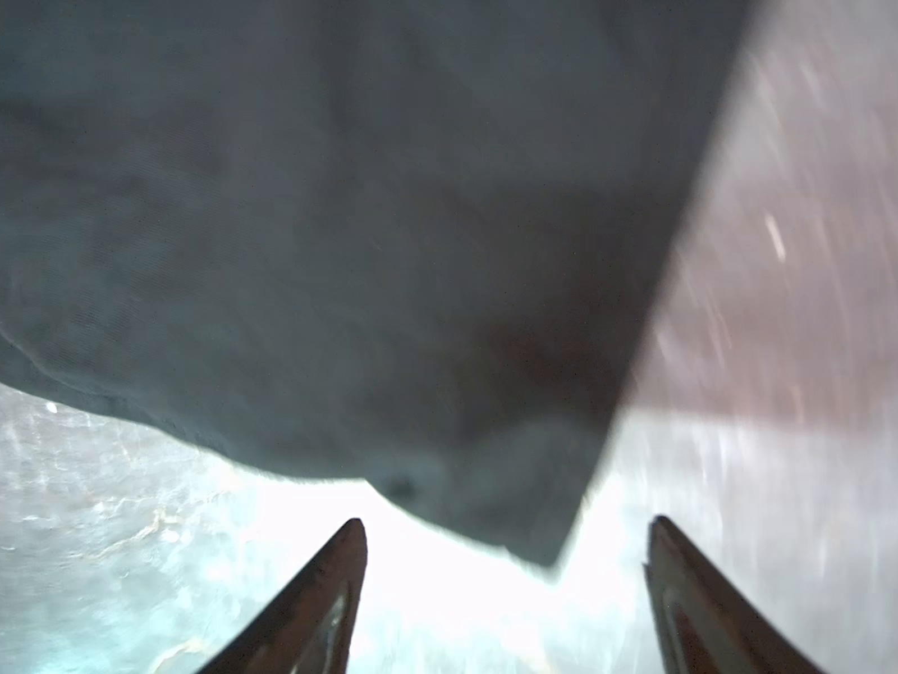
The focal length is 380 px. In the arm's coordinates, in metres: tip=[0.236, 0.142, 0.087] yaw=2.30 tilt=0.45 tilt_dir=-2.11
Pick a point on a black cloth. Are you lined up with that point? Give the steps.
Black cloth: at (322, 221)
Going straight down, the gripper lands at: (521, 440)
Gap right in the picture ≈ -0.079 m
Gap up in the picture ≈ 0.089 m
Picture right, in the arm's axes = (cos(yaw), sin(yaw)) = (cos(2.30), sin(2.30)) = (-0.666, 0.746)
Picture up, in the arm's axes = (-sin(yaw), cos(yaw)) = (-0.746, -0.666)
Move = gap right * picture right + gap up * picture up = -0.079 * (-0.666, 0.746) + 0.089 * (-0.746, -0.666) = (-0.014, -0.118) m
Goal = tip + move = (0.236, 0.142) + (-0.014, -0.118) = (0.222, 0.024) m
Length of the move = sqrt((-0.014)^2 + (-0.118)^2) = 0.119 m
Lined up (within 0.02 m)? 0.119 >= 0.02, so no
